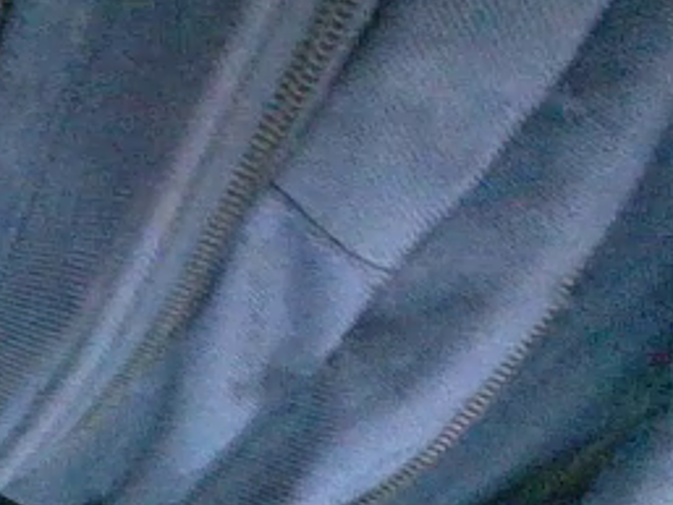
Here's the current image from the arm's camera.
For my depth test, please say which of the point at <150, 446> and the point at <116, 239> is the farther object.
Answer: the point at <150, 446>
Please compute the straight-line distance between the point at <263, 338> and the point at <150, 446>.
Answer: 3.5 centimetres
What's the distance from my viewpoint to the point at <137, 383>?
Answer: 17.3 centimetres
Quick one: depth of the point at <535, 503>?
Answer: 19.3 centimetres
